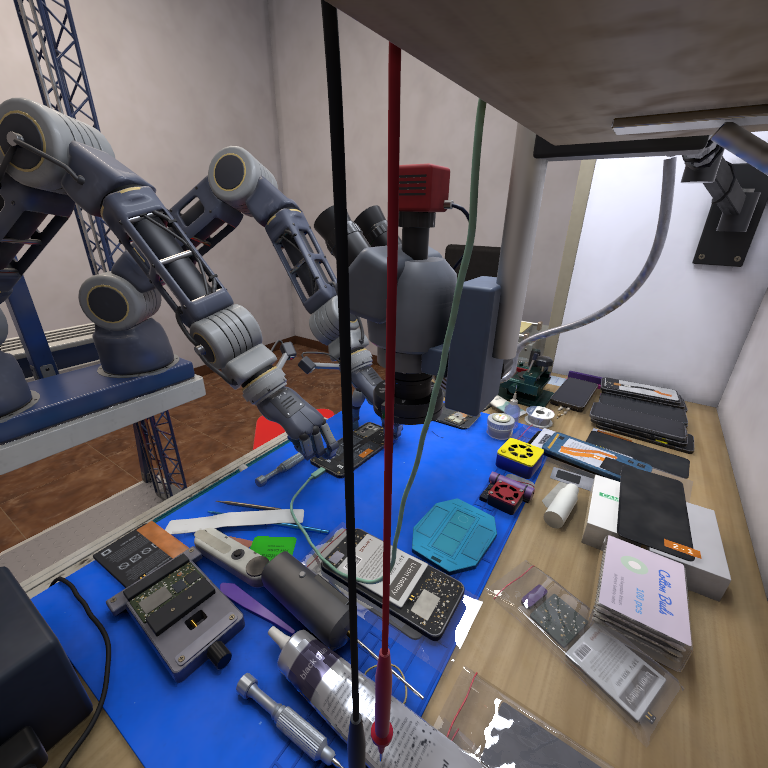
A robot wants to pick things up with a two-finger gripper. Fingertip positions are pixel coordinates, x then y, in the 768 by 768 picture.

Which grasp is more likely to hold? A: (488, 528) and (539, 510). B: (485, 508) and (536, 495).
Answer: B

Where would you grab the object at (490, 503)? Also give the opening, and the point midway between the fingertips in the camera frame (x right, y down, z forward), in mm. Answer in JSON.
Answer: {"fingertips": [[479, 487], [528, 507]], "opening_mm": 75, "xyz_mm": [176, 167, 568]}

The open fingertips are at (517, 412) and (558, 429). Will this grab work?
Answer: Yes

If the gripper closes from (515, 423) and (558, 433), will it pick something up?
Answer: No

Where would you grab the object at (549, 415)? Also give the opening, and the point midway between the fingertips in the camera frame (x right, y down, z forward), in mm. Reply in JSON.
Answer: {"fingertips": [[520, 415], [558, 423]], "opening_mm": 73, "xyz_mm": [316, 73, 784]}

